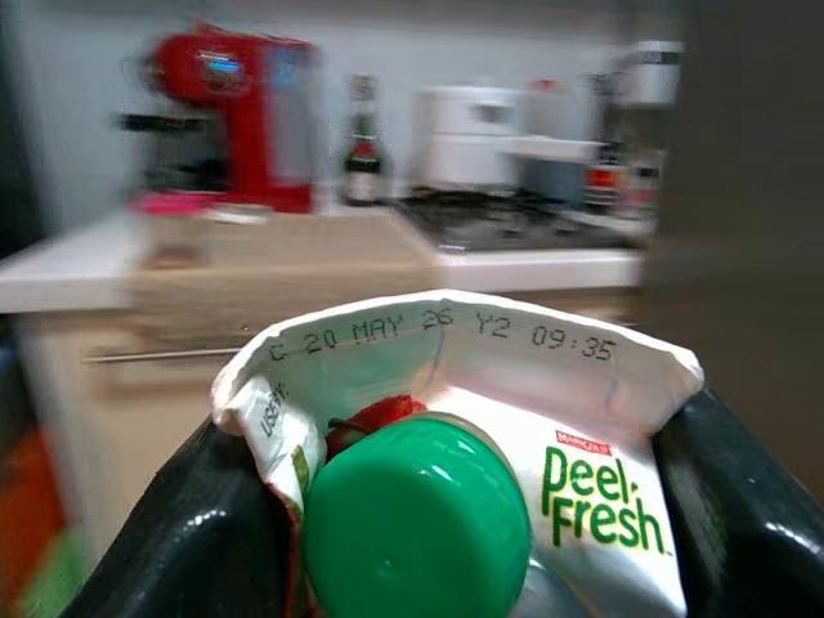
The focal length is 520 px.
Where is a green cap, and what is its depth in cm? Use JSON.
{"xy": [416, 531], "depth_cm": 6.1}
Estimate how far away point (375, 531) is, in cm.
6.3
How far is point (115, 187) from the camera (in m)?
1.002
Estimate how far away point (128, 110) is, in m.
0.968
